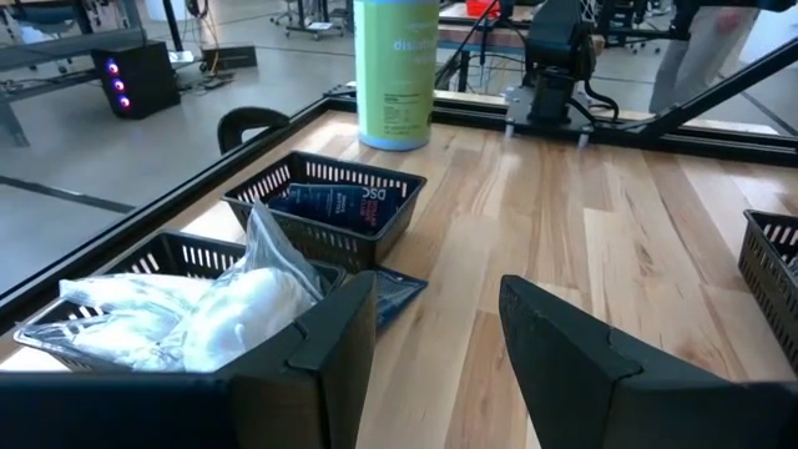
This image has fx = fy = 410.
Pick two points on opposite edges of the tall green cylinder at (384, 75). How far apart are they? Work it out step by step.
True span ≈ 10.1 cm
Edge pixels: (357, 75), (434, 75)
Apparent span = 434 - 357 = 77 px
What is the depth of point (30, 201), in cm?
206.4
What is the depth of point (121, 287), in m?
0.226
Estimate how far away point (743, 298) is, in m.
0.329
